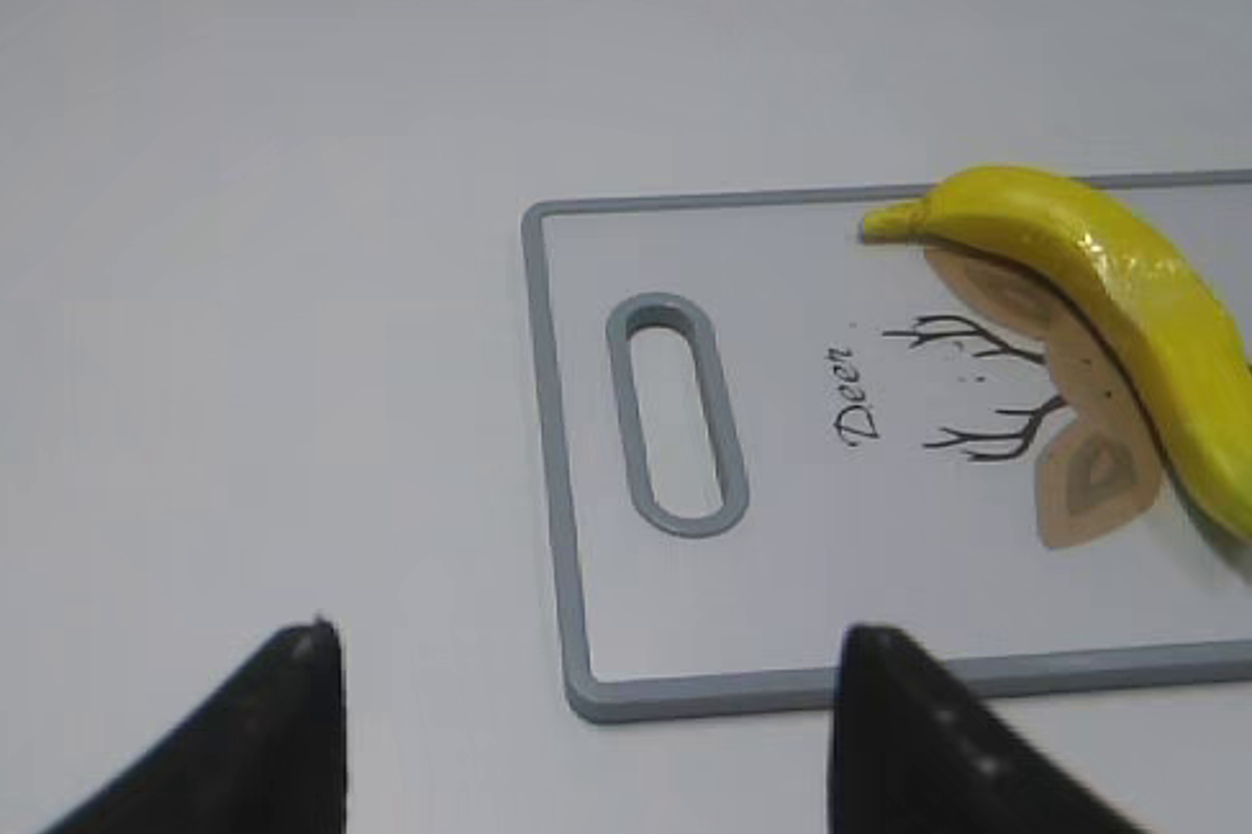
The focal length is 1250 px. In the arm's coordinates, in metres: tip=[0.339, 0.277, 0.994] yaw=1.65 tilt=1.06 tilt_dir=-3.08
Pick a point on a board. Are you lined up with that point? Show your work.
Board: at (583, 578)
Where the gripper would land if lowered straight down: below the image
Error right in the image: about 0.009 m
Error up in the image: about 0.159 m
Image right, in the arm's axes = (cos(yaw), sin(yaw)) = (cos(1.65), sin(1.65)) = (-0.079, 0.997)
Image up, in the arm's axes = (-sin(yaw), cos(yaw)) = (-0.997, -0.079)
Move = error right * image right + error up * image up = 0.009 * (-0.079, 0.997) + 0.159 * (-0.997, -0.079) = (-0.159, -0.004) m
New position = tip + move = (0.339, 0.277) + (-0.159, -0.004) = (0.180, 0.273) m
Length of the move = sqrt((-0.159)^2 + (-0.004)^2) = 0.159 m
Lined up (within 0.02 m)? 0.159 >= 0.02, so no
